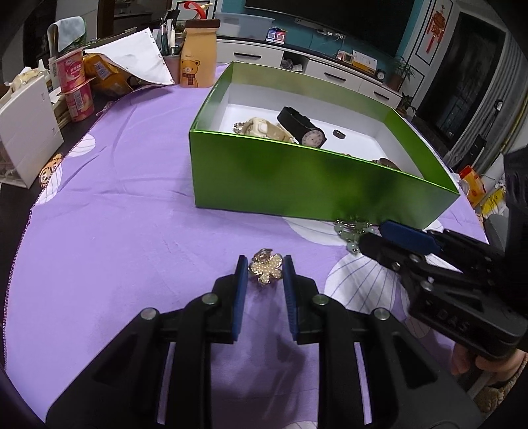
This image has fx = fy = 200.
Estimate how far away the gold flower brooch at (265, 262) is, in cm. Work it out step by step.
Physical size ≈ 2.3 cm
Edge pixels: (264, 285), (266, 248)
Size in the image = √((266 − 264)² + (285 − 248)²) = 37 px
Distance from the camera = focal length × physical size / size in the image = 200 × 2.3 / 37 = 12.4 cm
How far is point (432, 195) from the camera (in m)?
0.149
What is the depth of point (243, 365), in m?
0.099
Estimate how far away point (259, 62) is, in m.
1.416
